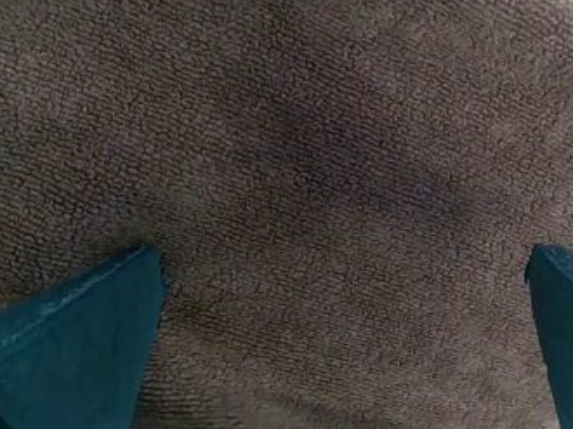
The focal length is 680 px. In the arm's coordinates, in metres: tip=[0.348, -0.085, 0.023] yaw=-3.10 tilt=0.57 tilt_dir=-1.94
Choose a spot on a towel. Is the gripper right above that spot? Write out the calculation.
Towel: pixel (330, 157)
Going straight down, the gripper lands at: (337, 246)
Offset right in the picture ≈ 0.000 m
Offset up in the picture ≈ 0.022 m
Picture right, in the arm's axes = (cos(yaw), sin(yaw)) = (cos(-3.10), sin(-3.10)) = (-0.999, -0.042)
Picture up, in the arm's axes = (-sin(yaw), cos(yaw)) = (0.042, -0.999)
Move = offset right × picture right + offset up × picture up = 0.000 × (-0.999, -0.042) + 0.022 × (0.042, -0.999) = (0.001, -0.022) m
New position = tip + move = (0.348, -0.085) + (0.001, -0.022) = (0.349, -0.107) m
Distance to move = √(0.001² + (-0.022)²) = 0.022 m
Lined up (within 0.02 m)? 0.022 ≥ 0.02, so no
